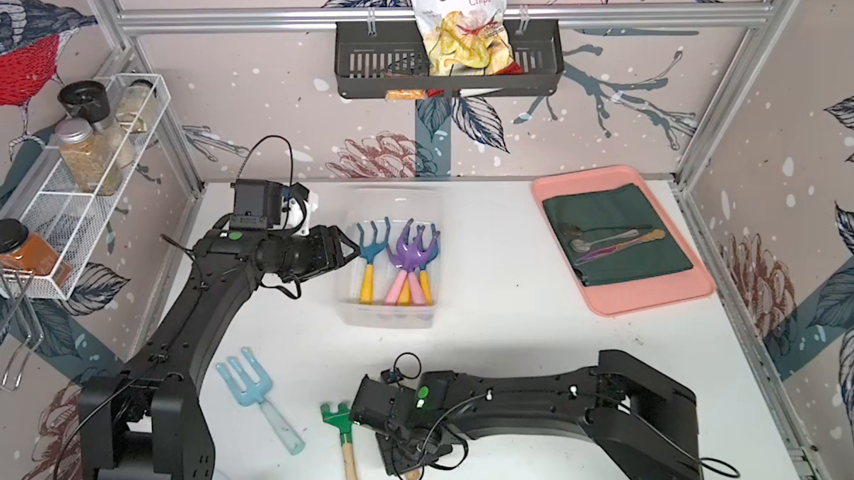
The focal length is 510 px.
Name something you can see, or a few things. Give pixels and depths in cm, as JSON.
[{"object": "beige spice jar silver lid", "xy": [93, 167], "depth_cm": 73.6}, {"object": "white wire shelf", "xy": [90, 160], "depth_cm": 72.9}]
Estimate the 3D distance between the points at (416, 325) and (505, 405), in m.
0.443
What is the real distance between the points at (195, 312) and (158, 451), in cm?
13.3
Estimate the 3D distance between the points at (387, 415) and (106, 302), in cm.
62.2
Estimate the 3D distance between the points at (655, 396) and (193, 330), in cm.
45.0
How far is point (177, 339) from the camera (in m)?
0.487
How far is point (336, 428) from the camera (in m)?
0.857
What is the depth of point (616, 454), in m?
0.458
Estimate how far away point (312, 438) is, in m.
0.852
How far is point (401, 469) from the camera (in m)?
0.727
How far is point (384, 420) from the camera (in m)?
0.643
